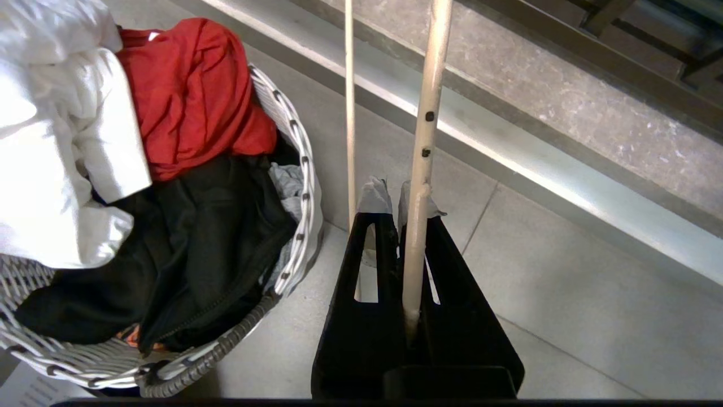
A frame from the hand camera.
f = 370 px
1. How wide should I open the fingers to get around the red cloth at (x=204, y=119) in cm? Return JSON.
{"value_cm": 10.7}
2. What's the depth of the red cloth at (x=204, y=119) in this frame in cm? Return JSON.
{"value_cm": 34.2}
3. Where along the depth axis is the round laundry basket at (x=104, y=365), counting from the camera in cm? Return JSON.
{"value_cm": 33.6}
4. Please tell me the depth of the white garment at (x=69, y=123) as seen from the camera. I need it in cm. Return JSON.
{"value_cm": 28.5}
